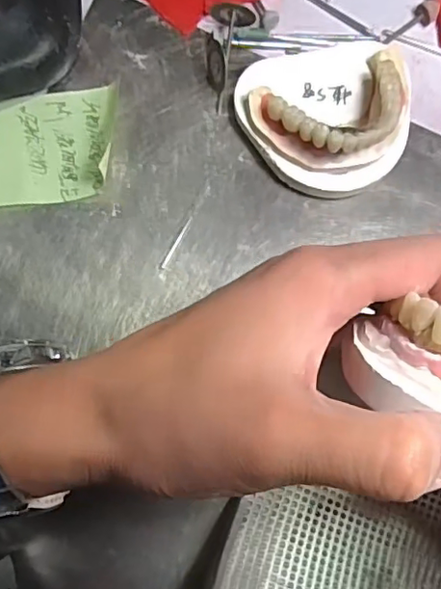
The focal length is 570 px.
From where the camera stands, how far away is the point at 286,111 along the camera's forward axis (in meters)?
0.247

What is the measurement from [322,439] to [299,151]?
15.6 centimetres

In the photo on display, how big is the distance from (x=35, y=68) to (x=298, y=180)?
4.76 inches

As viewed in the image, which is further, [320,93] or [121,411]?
[320,93]

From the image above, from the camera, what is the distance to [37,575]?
22.9cm

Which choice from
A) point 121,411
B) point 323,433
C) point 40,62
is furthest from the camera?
point 40,62

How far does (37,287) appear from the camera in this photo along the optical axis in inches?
9.90

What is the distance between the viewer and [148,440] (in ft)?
0.484

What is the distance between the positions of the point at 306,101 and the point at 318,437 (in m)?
0.183

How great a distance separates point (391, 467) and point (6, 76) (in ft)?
0.731

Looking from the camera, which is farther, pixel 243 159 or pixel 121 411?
pixel 243 159

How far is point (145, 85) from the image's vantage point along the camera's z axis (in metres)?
0.277

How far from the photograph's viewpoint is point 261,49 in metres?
0.281

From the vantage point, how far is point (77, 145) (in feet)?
0.879

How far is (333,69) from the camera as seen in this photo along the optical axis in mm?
272

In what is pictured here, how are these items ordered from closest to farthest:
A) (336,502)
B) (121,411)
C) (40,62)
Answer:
1. (121,411)
2. (336,502)
3. (40,62)

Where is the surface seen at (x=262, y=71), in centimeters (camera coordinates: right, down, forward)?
(1.9, -9.7, 27.0)

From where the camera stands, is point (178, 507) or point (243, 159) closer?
point (178, 507)

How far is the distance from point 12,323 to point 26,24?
125mm

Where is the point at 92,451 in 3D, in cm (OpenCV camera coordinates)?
(-3.6, 4.5, 15.7)

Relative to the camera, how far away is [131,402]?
0.153m

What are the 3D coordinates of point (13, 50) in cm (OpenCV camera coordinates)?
(-8.5, -9.8, 25.5)

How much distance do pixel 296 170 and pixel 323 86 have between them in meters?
0.043
